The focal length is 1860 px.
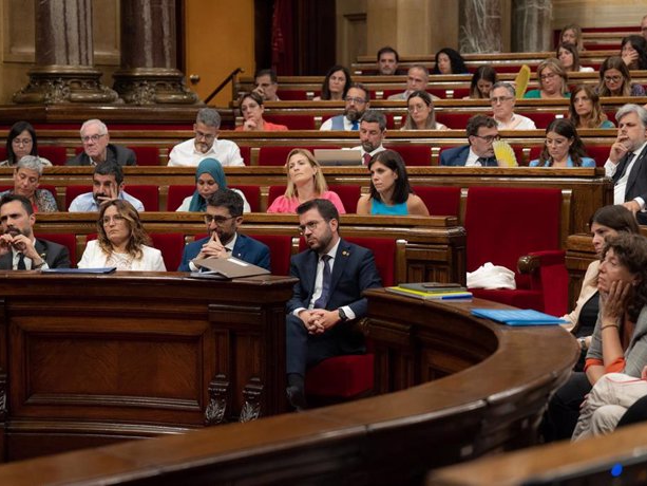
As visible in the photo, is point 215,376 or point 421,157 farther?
point 421,157

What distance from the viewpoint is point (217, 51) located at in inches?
856

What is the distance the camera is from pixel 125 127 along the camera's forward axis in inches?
539

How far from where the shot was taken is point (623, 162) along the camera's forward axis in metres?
9.55

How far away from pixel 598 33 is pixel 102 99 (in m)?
10.3

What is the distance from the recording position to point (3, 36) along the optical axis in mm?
14661

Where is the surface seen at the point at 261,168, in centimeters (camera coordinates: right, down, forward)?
(-33, -40, 988)

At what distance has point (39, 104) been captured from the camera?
13.5 m

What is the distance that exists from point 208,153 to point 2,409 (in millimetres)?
4412

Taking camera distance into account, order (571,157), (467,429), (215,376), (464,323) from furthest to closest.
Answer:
(571,157), (215,376), (464,323), (467,429)

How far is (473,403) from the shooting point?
3321 mm

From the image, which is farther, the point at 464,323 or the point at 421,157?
the point at 421,157

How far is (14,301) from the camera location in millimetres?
7020

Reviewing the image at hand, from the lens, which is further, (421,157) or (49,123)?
(49,123)

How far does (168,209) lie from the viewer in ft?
32.3

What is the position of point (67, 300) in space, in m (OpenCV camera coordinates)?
(-0.97, 0.22, 7.00)

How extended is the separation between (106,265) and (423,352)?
244 cm

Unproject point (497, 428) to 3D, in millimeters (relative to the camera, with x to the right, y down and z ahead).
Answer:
(326, 346, 3479)

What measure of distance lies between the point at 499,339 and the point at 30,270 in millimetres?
3020

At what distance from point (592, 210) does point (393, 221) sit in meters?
1.27

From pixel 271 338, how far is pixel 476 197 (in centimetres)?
255

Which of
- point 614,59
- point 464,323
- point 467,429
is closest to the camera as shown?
point 467,429

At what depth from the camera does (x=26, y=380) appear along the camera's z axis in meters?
7.00
